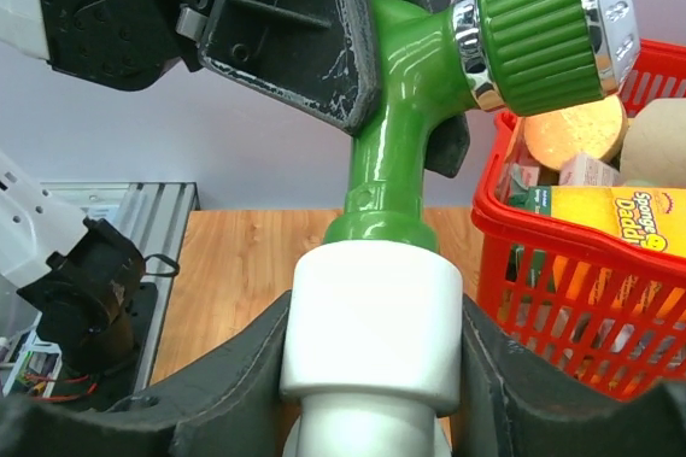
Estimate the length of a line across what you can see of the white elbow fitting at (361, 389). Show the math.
Real size ~ 3.6 cm
Endpoints: (281, 387), (456, 393)
Size in the image = sqrt((456 - 281)**2 + (393 - 387)**2) = 175 px
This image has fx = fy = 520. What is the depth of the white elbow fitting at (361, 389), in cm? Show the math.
Distance = focal length * real size / size in the image = 520 * 3.6 / 175 = 10.7 cm
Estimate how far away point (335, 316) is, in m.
0.11
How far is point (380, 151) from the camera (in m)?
0.13
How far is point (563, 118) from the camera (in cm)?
57.8
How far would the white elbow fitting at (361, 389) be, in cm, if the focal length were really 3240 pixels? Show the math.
Distance = focal length * real size / size in the image = 3240 * 3.6 / 175 = 66.7 cm
